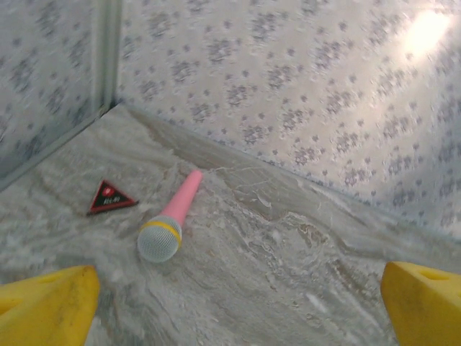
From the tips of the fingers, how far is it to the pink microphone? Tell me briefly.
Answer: approx 26.8 centimeters
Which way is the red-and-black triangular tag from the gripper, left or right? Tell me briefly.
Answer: The red-and-black triangular tag? left.
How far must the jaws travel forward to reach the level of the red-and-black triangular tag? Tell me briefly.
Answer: Approx. 26.8 centimeters.
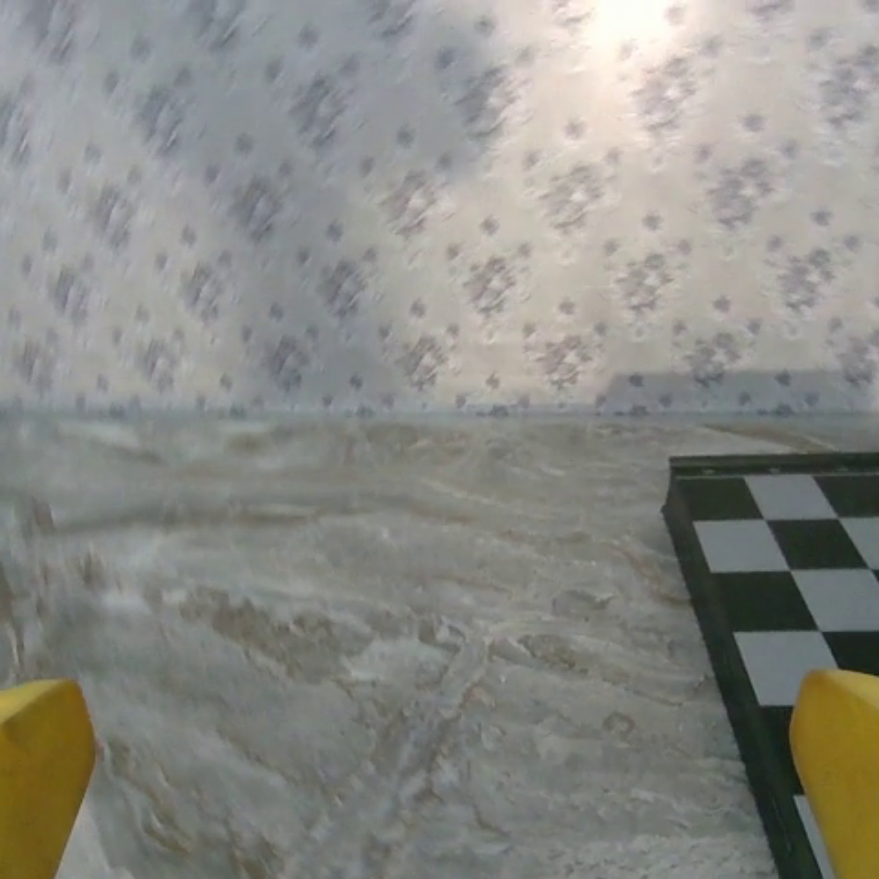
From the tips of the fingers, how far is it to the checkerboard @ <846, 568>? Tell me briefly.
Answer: approx 34.5 centimeters
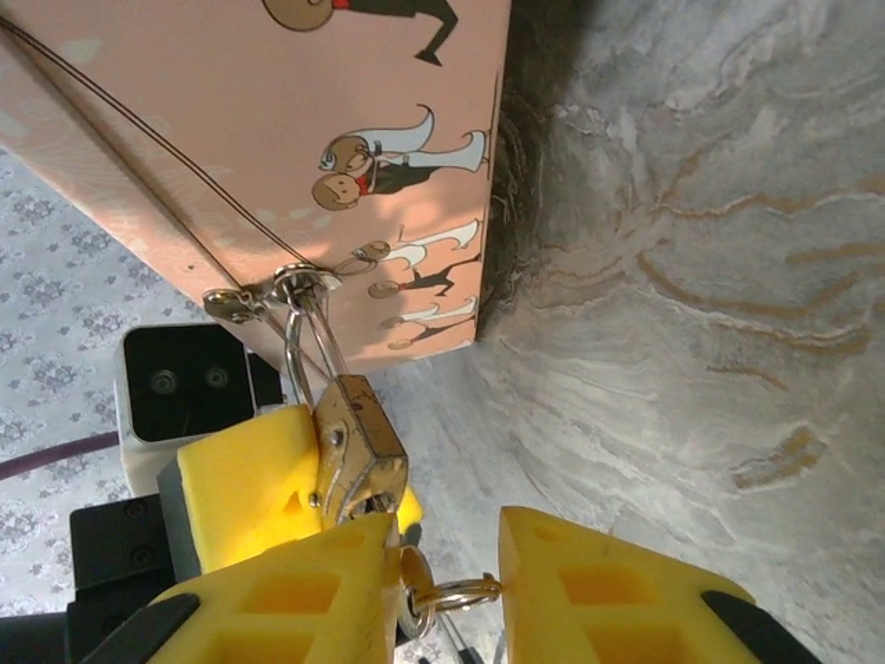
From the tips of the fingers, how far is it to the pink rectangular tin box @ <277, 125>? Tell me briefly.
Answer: approx 8.1 centimeters
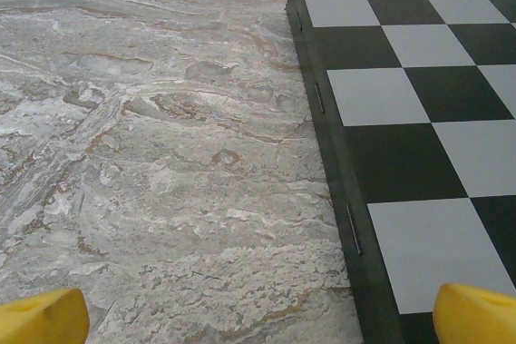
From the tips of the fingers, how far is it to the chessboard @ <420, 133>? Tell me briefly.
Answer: approx 10.6 centimeters
